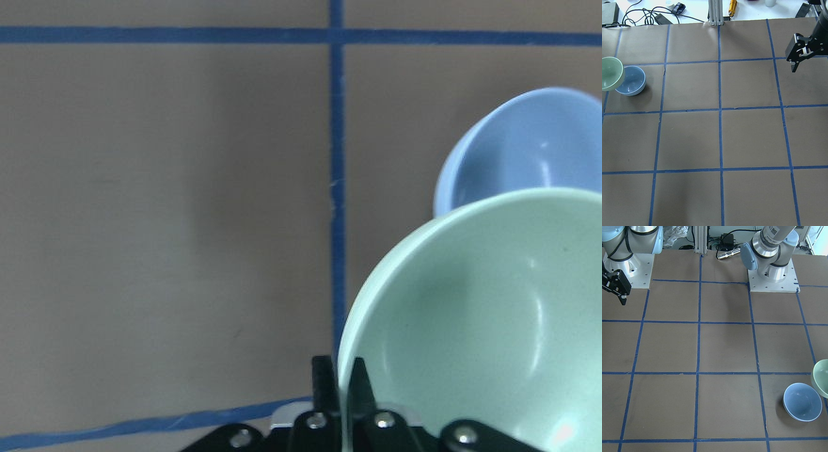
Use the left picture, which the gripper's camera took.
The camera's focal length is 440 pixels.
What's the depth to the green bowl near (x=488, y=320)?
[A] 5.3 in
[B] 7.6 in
[B] 7.6 in
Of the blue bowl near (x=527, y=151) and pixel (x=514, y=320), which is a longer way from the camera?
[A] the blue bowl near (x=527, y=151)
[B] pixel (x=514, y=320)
[A] the blue bowl near (x=527, y=151)
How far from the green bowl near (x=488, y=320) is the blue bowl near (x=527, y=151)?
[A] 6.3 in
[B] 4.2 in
[A] 6.3 in
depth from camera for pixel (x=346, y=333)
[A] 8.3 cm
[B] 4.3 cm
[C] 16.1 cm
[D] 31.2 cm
[C] 16.1 cm
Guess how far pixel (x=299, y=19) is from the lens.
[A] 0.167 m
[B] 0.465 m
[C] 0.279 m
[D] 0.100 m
[C] 0.279 m
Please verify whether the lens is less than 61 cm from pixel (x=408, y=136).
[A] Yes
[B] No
[A] Yes
